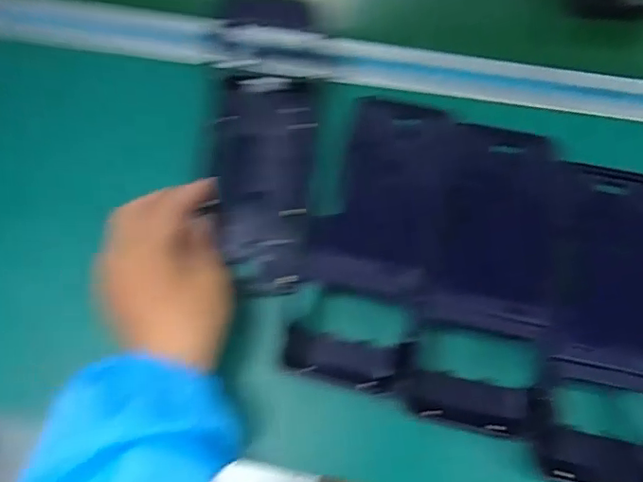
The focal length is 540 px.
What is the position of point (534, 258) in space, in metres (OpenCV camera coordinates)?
(0.143, 0.012, 0.347)

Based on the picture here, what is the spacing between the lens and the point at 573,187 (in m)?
0.383

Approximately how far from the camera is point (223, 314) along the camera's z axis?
35.5 cm

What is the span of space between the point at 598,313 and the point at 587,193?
0.098 metres

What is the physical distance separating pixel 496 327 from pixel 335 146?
0.580 feet

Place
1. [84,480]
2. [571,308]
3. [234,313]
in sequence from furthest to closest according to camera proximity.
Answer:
[234,313]
[571,308]
[84,480]

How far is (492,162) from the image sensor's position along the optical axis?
39.6cm

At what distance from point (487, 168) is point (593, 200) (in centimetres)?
8.0

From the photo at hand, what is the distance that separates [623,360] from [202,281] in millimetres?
266

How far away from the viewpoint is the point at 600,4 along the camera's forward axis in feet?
1.698

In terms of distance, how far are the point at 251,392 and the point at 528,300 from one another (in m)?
0.189

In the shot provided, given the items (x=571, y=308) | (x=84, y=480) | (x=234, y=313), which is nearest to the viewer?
(x=84, y=480)

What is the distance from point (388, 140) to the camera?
1.321ft

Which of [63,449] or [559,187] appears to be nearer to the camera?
[63,449]

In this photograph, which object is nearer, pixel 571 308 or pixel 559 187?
pixel 571 308

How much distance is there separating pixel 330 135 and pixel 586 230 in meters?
0.198

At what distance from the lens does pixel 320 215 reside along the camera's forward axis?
37.8 centimetres

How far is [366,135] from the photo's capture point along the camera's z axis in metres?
0.408

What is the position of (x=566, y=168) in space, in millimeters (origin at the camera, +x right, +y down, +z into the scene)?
(188, -56, 394)

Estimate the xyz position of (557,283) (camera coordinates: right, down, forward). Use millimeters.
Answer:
(154, 28, 337)

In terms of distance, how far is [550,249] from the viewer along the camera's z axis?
0.352m

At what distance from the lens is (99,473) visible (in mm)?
290

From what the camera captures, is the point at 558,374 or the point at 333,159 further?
the point at 333,159
